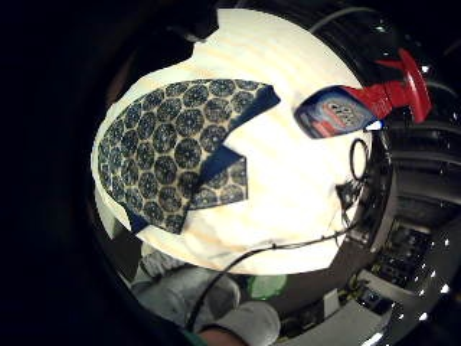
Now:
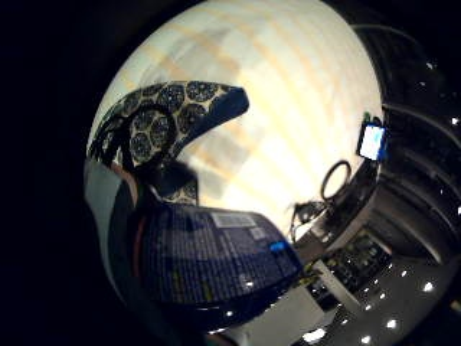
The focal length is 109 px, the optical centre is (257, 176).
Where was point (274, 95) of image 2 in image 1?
[292, 92]
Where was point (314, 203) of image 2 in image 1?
[350, 183]
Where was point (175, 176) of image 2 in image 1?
[228, 154]
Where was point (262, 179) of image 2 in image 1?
[303, 159]
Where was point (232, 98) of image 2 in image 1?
[268, 95]
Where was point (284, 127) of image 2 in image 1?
hidden
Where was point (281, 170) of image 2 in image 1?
[315, 150]
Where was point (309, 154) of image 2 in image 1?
hidden
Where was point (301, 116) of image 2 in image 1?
hidden
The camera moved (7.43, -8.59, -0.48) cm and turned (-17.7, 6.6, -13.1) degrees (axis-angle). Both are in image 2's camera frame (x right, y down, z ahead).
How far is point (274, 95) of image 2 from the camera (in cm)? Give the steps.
Same point in image 1: (292, 92)
Lens distortion: too large to triangulate
Depth by eye: about 14.3 cm
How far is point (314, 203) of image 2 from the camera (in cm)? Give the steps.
Same point in image 1: (350, 183)
Lens distortion: too large to triangulate
Depth by eye: about 29.7 cm
